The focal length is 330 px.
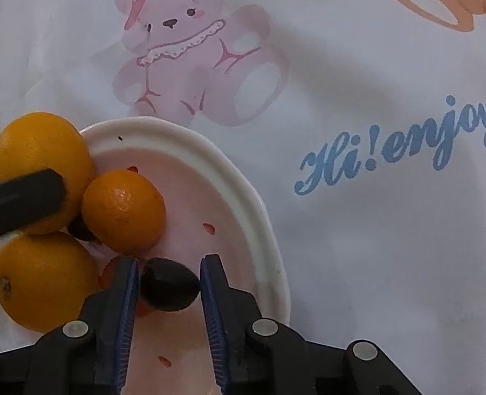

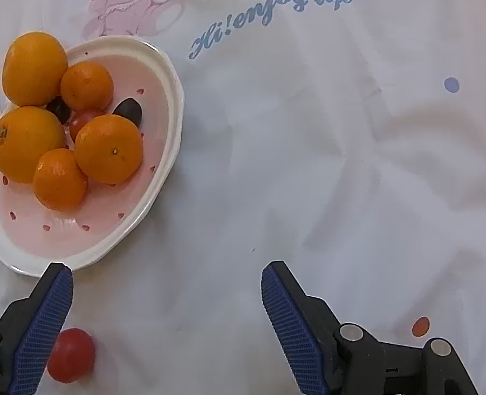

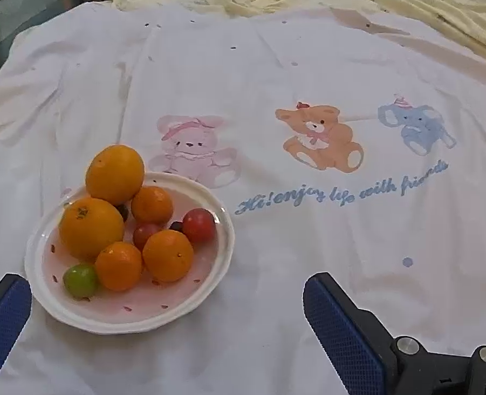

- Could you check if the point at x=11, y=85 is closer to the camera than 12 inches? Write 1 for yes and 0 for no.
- 0
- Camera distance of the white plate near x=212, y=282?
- 10.3 inches
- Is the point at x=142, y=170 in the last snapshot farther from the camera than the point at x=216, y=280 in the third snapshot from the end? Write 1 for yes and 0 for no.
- 1
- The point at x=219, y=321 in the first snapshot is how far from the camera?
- 3.4 inches
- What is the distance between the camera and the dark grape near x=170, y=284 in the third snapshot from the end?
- 5.2 inches
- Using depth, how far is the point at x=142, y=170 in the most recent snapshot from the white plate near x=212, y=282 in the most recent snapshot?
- 5.5 inches
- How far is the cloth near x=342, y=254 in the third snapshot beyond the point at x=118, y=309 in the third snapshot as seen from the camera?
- 1.7 inches
